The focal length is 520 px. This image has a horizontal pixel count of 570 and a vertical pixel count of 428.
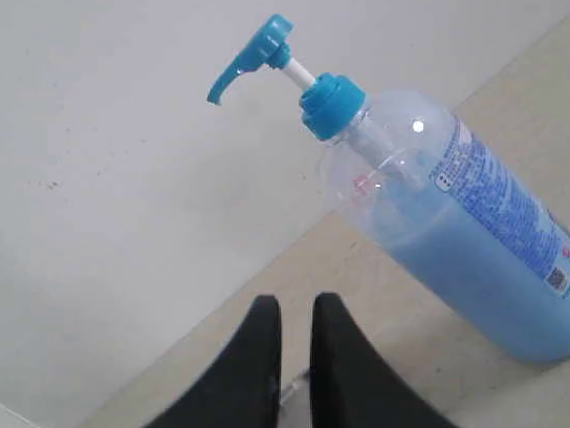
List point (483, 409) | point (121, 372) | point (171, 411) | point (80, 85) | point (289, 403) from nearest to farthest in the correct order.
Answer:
point (171, 411) < point (483, 409) < point (289, 403) < point (80, 85) < point (121, 372)

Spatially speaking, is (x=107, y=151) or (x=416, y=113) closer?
(x=416, y=113)

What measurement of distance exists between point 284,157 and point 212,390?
2.034ft

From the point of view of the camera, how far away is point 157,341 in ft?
2.98

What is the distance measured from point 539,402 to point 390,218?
0.15m

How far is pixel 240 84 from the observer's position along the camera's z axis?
637 millimetres

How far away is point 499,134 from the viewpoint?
1.724 ft

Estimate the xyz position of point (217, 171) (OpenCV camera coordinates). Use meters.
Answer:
(-0.093, -0.058, 0.709)

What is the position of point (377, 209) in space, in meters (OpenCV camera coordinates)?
(0.049, -0.003, 0.273)

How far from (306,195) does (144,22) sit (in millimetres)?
302

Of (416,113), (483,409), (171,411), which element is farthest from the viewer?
(483,409)

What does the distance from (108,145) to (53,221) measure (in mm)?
165

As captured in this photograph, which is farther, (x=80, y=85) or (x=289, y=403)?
(x=80, y=85)

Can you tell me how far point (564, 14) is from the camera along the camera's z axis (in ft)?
1.88

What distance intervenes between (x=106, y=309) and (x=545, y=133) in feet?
2.32

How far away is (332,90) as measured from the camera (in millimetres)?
265

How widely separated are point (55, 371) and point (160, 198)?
44.9cm

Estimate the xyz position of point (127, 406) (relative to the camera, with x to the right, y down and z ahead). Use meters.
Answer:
(-0.271, 0.330, 0.915)

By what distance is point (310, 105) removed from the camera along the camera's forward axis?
27.2 centimetres

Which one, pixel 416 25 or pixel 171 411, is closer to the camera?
pixel 171 411

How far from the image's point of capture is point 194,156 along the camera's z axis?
0.70 metres

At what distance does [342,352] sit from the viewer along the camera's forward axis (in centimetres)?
9.1

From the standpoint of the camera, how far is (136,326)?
0.89 meters
